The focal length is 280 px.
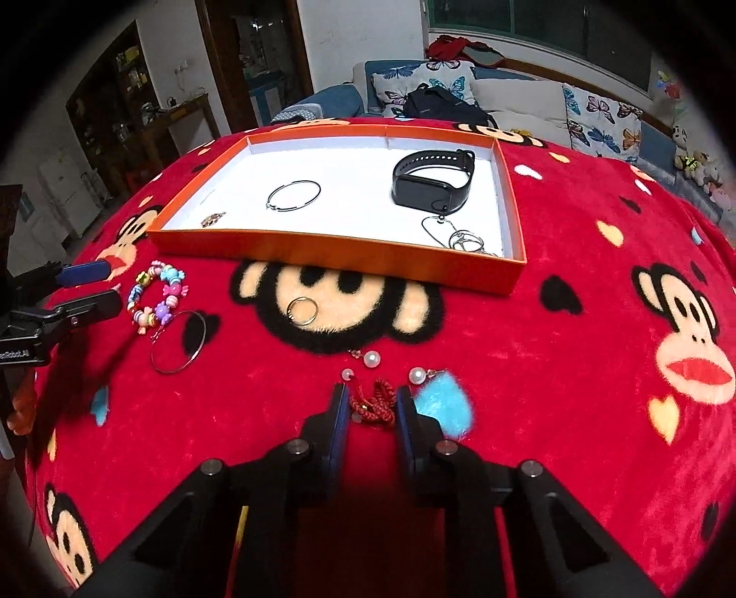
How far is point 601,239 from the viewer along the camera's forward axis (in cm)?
17.0

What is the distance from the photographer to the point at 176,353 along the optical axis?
0.146 meters

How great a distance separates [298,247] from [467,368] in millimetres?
116

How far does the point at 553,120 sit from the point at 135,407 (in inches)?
73.66

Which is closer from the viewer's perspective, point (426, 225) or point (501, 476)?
point (501, 476)

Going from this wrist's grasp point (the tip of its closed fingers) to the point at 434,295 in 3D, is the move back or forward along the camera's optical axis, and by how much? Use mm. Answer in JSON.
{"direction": "forward", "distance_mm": 29}

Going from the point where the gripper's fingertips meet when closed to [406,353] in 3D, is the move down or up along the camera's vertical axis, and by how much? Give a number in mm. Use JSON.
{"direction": "up", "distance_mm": 19}

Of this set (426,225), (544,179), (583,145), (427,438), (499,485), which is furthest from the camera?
(583,145)

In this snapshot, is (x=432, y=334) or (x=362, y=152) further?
(x=362, y=152)

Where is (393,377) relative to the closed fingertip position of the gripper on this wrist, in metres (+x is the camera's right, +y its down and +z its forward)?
(0.010, -0.008, 0.003)

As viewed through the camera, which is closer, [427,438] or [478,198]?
[427,438]

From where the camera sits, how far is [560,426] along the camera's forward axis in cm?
10.5

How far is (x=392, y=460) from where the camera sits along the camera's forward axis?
0.108 m

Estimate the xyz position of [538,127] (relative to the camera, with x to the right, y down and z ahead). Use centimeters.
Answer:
(90.4, -101.6, 104.9)

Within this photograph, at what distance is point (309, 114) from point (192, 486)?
1353 mm

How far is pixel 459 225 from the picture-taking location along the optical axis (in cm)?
18.8

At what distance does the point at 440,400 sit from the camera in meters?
0.123

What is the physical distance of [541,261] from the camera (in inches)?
6.46

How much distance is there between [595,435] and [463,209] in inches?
7.00

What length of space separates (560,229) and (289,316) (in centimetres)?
21.1

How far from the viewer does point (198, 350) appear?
0.146 meters

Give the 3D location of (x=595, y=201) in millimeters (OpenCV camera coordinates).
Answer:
(230, -119, 201)

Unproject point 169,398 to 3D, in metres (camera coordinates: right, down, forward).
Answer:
(-0.116, 0.047, 0.129)

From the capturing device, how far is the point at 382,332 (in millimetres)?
147

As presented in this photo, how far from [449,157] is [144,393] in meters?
0.309

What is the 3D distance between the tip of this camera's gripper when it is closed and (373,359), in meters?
0.018

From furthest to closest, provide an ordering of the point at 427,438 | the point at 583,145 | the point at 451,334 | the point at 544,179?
the point at 583,145, the point at 544,179, the point at 451,334, the point at 427,438
